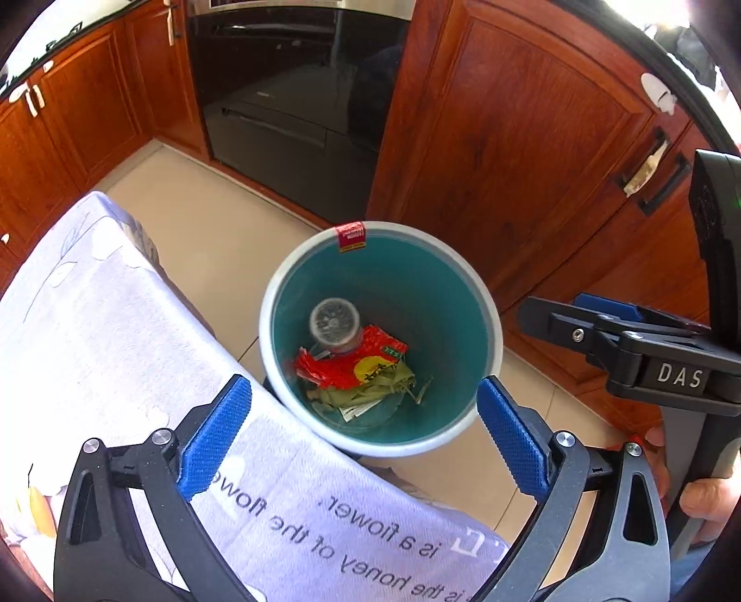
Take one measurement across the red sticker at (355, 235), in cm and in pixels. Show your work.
Physical size ≈ 3.1 cm
Endpoints: (338, 240), (366, 233)
Size in the image = √((366 − 338)² + (240 − 233)²) = 29 px
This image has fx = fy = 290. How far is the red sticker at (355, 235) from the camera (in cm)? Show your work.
Distance from the camera = focal length × physical size ÷ size in the image = 290 × 3.1 ÷ 29 = 31.0 cm
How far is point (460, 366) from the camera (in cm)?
32.3
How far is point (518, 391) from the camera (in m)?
0.67
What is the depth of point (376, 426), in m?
0.42
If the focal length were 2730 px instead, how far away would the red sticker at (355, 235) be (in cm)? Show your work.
Distance from the camera = focal length × physical size ÷ size in the image = 2730 × 3.1 ÷ 29 = 291.8 cm
